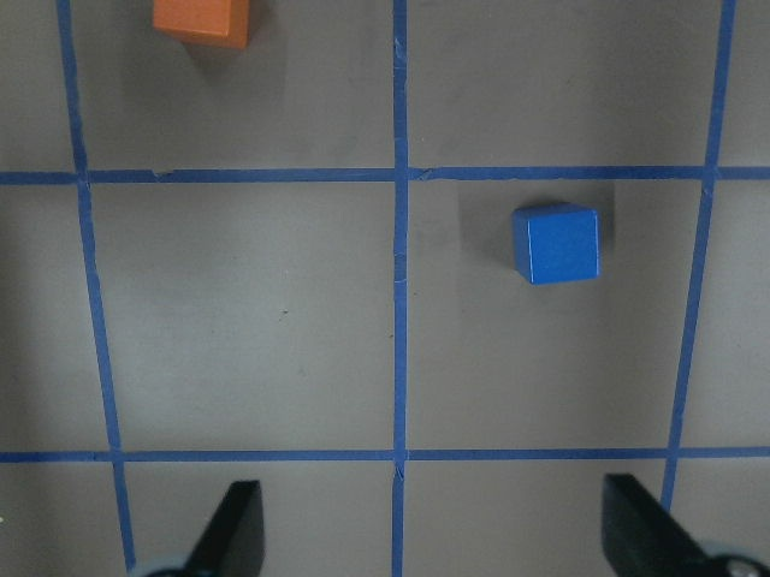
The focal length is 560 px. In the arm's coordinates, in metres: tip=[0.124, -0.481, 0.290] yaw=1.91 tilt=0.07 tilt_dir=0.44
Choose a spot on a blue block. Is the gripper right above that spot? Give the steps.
Blue block: at (557, 235)
Spot straight below the gripper: (402, 299)
Gap right in the picture ≈ 0.108 m
Gap up in the picture ≈ 0.053 m
Picture right, in the arm's axes = (cos(yaw), sin(yaw)) = (cos(1.91), sin(1.91)) = (-0.333, 0.943)
Picture up, in the arm's axes = (-sin(yaw), cos(yaw)) = (-0.943, -0.333)
Move = gap right × picture right + gap up × picture up = 0.108 × (-0.333, 0.943) + 0.053 × (-0.943, -0.333) = (-0.086, 0.084) m
Goal = tip + move = (0.124, -0.481) + (-0.086, 0.084) = (0.038, -0.397) m
Distance to move = √((-0.086)² + 0.084²) = 0.120 m
Lined up (within 0.02 m)? 0.120 ≥ 0.02, so no
